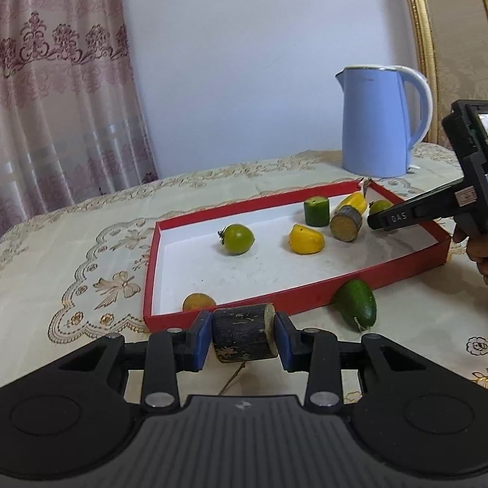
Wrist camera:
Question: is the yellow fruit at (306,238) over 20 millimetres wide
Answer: yep

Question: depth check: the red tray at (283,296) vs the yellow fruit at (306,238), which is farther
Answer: the yellow fruit

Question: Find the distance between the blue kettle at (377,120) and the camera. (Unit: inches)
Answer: 18.1 inches

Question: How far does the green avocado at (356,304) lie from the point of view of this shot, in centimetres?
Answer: 20.7 centimetres

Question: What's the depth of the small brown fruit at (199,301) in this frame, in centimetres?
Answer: 23.0 centimetres

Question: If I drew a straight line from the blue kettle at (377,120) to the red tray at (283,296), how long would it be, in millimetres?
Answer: 439 millimetres

